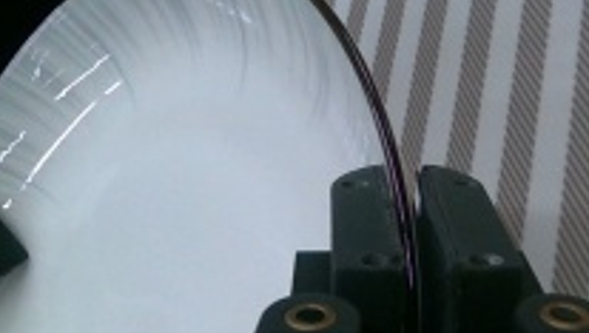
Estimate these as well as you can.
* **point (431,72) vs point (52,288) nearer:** point (52,288)
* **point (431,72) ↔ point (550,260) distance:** 4 inches
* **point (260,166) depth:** 6 inches
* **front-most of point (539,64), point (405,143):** point (539,64)
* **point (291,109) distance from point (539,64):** 4 inches
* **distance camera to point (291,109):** 6 inches
